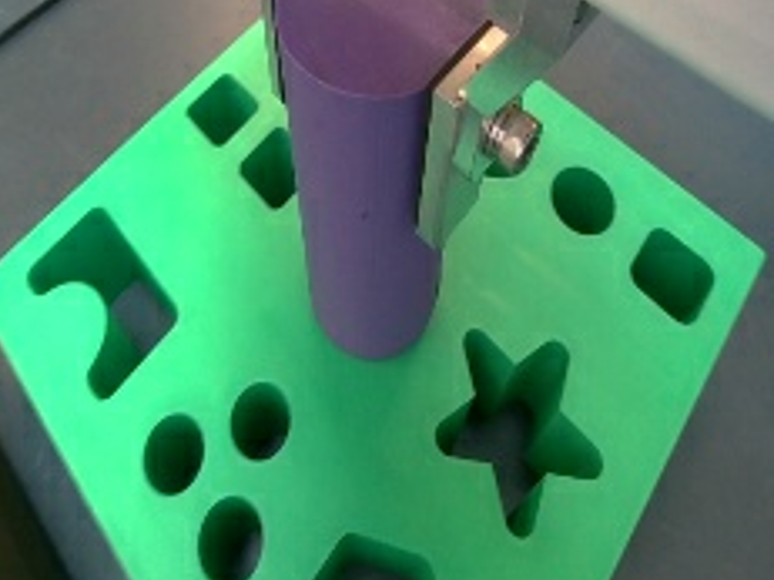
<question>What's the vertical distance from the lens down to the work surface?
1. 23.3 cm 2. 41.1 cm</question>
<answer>1</answer>
